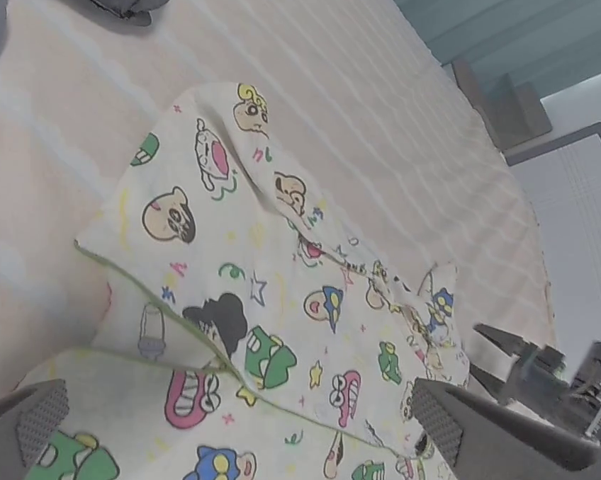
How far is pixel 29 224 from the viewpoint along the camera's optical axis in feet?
0.55

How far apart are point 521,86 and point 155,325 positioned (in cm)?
189.9

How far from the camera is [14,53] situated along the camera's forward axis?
0.569 ft

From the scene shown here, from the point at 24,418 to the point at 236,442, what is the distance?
0.625 feet

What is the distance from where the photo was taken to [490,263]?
748 mm

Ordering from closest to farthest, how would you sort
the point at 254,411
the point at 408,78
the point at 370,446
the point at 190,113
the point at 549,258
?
the point at 254,411, the point at 190,113, the point at 370,446, the point at 408,78, the point at 549,258

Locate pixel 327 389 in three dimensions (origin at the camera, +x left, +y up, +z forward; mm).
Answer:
(-25, -127, 306)

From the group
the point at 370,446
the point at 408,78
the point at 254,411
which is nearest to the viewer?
the point at 254,411

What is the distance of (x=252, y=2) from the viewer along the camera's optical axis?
39.8 cm

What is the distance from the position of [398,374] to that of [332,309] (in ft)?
0.42

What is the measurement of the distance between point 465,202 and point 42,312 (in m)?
0.80

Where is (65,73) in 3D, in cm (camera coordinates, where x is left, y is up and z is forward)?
(15.6, 11.1, 20.0)

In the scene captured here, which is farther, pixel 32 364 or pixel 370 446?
pixel 370 446

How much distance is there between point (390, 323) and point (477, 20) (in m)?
1.49

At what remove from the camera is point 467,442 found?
0.244ft

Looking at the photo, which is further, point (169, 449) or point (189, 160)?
point (189, 160)

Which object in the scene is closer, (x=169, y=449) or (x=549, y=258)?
(x=169, y=449)

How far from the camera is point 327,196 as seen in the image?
39.3 centimetres

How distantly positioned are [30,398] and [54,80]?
213 mm

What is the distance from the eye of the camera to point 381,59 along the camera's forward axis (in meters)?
0.69

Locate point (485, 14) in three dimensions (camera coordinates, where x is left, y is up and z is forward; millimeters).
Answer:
(-786, 888, 1280)

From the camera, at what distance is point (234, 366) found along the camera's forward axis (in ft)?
0.76

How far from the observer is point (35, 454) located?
7.2cm
